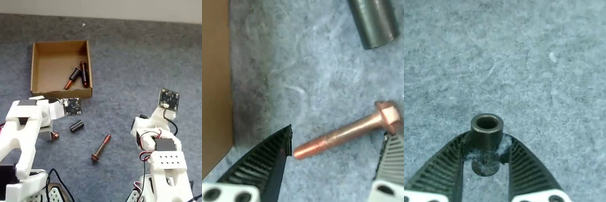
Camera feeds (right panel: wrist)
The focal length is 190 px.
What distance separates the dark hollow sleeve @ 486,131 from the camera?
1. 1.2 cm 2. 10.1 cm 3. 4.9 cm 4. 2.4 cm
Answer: 2
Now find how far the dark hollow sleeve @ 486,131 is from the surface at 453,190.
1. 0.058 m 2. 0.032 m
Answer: 2
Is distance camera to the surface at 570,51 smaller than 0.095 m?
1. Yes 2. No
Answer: 2
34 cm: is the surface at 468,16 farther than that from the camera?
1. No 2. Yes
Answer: 1
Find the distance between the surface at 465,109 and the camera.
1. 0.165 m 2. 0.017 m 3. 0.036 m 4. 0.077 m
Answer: 1
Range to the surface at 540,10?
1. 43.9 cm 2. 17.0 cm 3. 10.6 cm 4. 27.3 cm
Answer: 2
